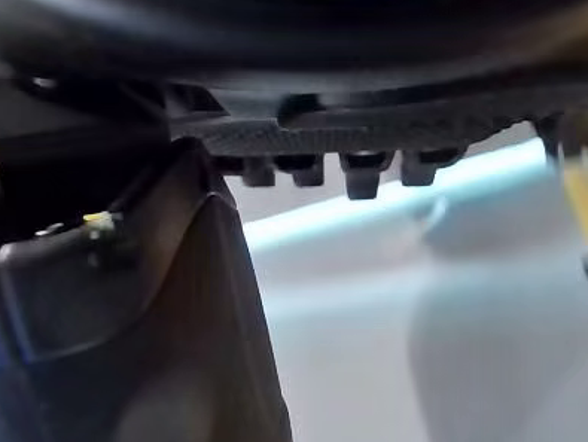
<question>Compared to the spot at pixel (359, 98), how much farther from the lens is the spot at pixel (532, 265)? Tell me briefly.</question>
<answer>9.8 cm.</answer>
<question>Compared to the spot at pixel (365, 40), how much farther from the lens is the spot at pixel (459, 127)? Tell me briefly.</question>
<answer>2.2 cm.</answer>
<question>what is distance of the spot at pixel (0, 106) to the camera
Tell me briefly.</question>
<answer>Around 7.0 cm.</answer>
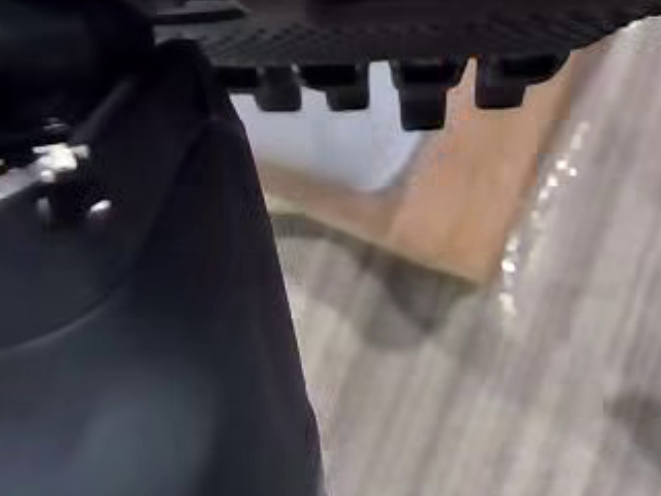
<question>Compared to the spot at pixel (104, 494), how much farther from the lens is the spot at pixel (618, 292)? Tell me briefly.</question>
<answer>65.3 cm.</answer>
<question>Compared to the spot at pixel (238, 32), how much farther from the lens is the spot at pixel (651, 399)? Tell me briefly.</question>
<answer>63.1 cm.</answer>
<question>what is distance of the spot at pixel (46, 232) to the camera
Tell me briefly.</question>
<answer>Around 5.1 cm.</answer>
